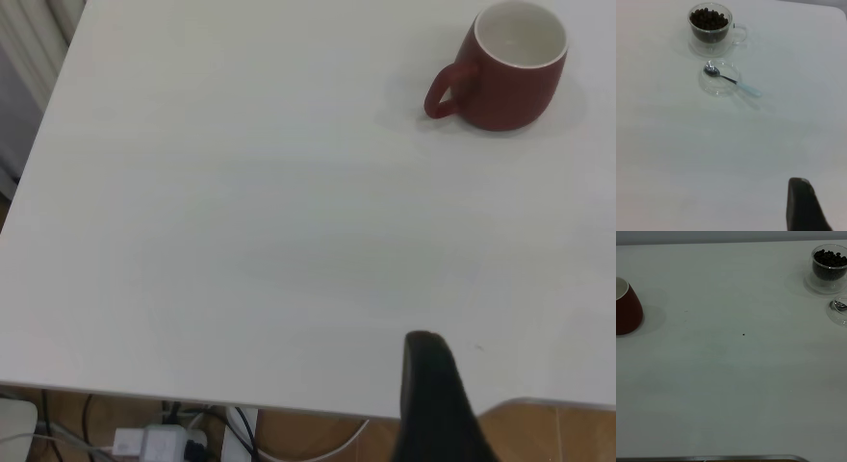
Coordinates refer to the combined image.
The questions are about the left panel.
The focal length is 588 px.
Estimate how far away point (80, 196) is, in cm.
53.6
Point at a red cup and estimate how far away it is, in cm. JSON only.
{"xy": [510, 72], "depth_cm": 49.2}
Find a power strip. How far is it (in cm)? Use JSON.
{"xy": [159, 442], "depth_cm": 125.5}
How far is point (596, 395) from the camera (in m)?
0.45
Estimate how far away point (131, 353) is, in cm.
47.1
